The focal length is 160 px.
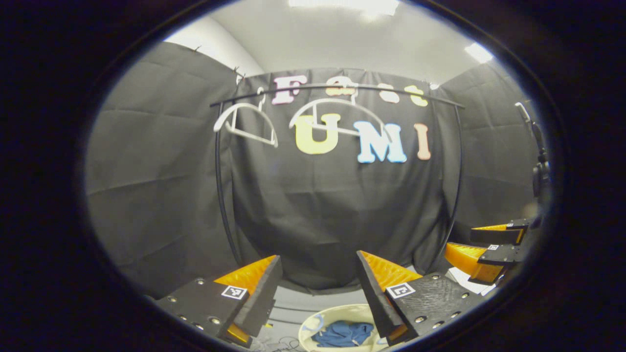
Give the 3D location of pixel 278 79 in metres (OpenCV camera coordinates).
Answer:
(-0.307, -0.984, 1.096)

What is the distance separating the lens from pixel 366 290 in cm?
9.0

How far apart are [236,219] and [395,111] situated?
1471 mm

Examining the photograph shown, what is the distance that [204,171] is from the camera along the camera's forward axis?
34.11 inches

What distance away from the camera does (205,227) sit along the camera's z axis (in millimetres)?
783

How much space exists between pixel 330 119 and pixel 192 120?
97.0 cm

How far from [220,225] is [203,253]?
0.921 ft

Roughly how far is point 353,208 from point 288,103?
0.98 meters

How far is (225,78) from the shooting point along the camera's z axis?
0.97m

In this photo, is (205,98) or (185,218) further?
(205,98)

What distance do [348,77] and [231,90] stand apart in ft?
3.49

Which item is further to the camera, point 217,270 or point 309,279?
point 309,279

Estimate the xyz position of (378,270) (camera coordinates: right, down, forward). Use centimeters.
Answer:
(5.9, 9.5, 11.0)

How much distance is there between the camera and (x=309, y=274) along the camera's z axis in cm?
92.1

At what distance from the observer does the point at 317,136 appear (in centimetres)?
103.2

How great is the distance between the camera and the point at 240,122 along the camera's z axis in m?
1.06

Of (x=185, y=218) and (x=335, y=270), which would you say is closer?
(x=185, y=218)

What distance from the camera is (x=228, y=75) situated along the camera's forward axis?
1.00m

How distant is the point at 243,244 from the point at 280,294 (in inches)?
21.72

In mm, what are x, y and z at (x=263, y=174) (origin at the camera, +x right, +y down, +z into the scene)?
(-329, -26, 990)

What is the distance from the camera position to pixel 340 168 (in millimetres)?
953
